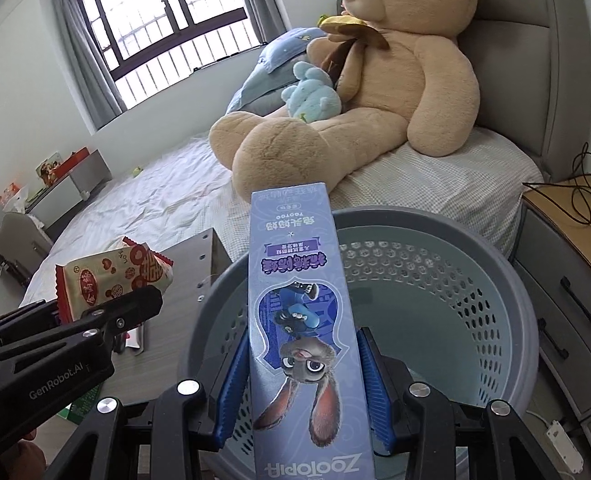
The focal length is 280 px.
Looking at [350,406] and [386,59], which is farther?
[386,59]

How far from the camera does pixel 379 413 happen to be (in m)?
0.073

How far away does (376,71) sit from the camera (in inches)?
25.60

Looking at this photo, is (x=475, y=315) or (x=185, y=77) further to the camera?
(x=185, y=77)

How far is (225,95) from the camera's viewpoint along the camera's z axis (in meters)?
1.559

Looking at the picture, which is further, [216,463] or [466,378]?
[466,378]

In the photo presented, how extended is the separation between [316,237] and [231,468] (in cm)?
13.7

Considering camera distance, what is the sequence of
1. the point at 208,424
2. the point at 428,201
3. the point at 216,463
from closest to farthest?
the point at 208,424, the point at 216,463, the point at 428,201

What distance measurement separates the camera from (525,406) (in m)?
0.086

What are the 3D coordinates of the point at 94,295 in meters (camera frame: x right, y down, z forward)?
(-0.106, 0.026, 0.116)

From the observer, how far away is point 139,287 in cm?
13.9

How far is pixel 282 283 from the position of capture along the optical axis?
12.1 centimetres

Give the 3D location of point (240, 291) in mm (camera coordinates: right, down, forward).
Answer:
(-54, 49, 264)

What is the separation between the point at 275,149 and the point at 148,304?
1.089 feet

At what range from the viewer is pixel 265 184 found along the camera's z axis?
0.442 meters

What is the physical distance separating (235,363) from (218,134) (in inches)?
28.14

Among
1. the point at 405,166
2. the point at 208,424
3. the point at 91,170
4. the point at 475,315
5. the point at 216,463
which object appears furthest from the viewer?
the point at 91,170

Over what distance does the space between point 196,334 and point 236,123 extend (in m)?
0.627

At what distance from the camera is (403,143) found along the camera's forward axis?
0.666 m

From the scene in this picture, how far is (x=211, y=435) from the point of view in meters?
0.058

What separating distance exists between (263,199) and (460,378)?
24.8 centimetres

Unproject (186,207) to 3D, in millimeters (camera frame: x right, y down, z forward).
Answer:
(-309, -98, 753)

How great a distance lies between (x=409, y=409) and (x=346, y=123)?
2.089 ft
